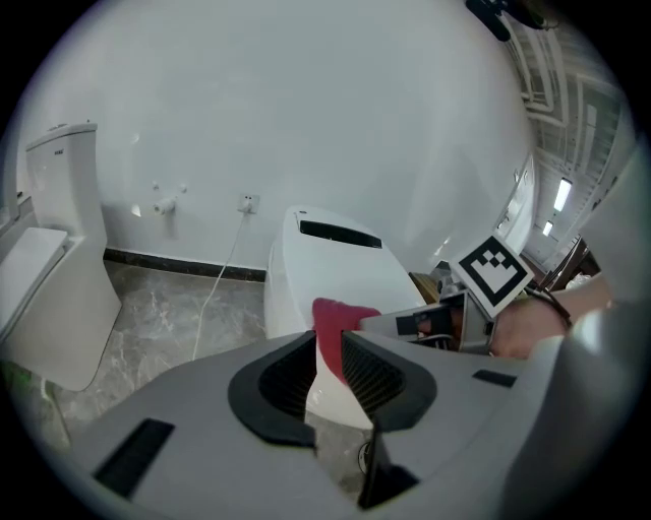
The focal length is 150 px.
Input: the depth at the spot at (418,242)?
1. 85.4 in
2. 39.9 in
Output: 2
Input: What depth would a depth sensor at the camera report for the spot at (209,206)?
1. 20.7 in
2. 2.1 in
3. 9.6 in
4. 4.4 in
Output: 1
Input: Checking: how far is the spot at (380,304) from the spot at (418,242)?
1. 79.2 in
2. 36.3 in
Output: 2
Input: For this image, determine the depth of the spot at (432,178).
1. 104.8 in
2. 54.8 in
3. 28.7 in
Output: 3
